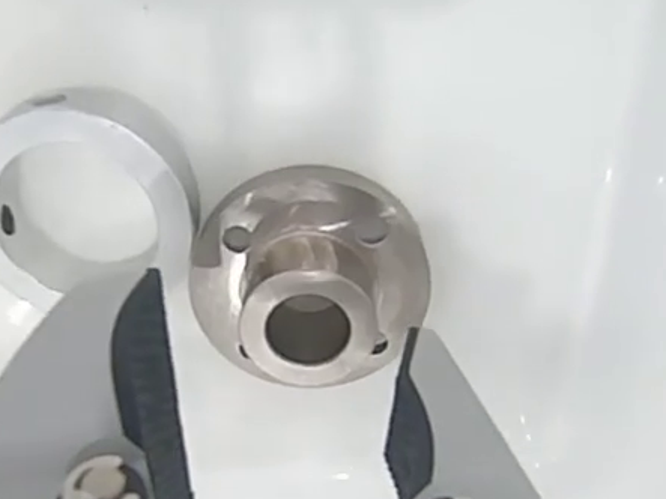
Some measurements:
I'm wondering whether the flanged hub at (317,254) is less wide than 2.3 centimeters.
No.
Give me the depth of the flanged hub at (317,254). In centimeters, please. Just the number.
15.0
